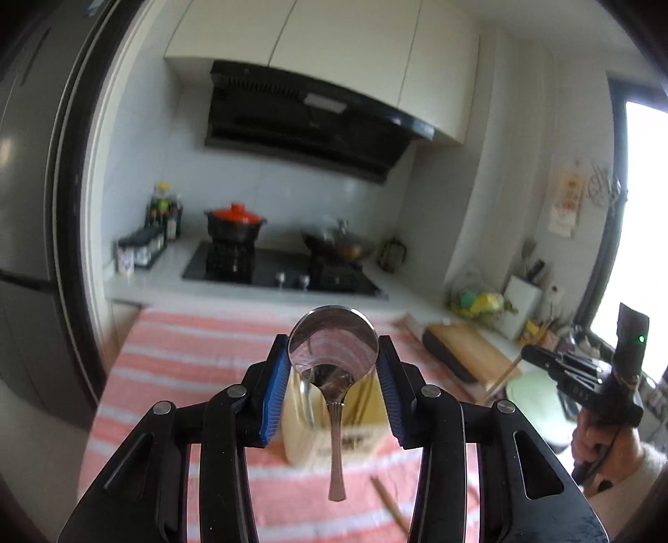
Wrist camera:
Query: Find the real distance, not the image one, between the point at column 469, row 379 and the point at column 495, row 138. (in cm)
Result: 96.9
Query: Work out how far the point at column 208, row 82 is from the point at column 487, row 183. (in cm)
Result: 125.8
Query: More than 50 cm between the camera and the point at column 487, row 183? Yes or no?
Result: Yes.
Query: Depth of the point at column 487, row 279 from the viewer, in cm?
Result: 97.9
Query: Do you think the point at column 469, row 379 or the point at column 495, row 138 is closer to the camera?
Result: point at column 469, row 379
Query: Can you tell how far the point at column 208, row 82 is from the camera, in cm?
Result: 75.6
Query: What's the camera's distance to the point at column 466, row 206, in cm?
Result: 93.2
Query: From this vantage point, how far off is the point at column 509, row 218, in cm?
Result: 89.4
